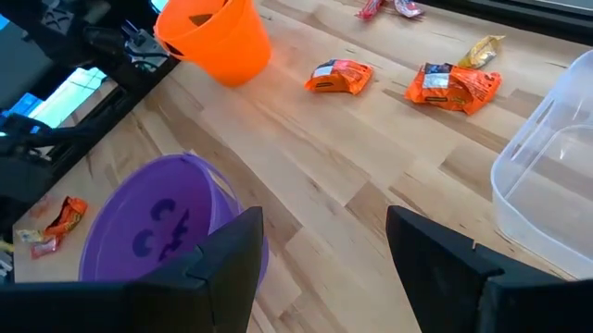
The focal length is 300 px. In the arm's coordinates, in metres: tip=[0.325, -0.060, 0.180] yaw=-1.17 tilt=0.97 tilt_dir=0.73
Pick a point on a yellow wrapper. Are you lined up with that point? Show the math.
Yellow wrapper: pixel (480, 55)
Spot straight below the gripper: (408, 292)
Error right in the image ≈ 0.114 m
Error up in the image ≈ 0.228 m
Image right, in the arm's axes = (cos(yaw), sin(yaw)) = (cos(-1.17), sin(-1.17)) = (0.390, -0.921)
Image up, in the arm's axes = (-sin(yaw), cos(yaw)) = (0.921, 0.390)
Move = error right * image right + error up * image up = 0.114 * (0.390, -0.921) + 0.228 * (0.921, 0.390) = (0.254, -0.016) m
New position = tip + move = (0.325, -0.060) + (0.254, -0.016) = (0.579, -0.076) m
Length of the move = sqrt(0.254^2 + (-0.016)^2) = 0.255 m
Lined up (within 0.02 m)? 0.255 >= 0.02, so no
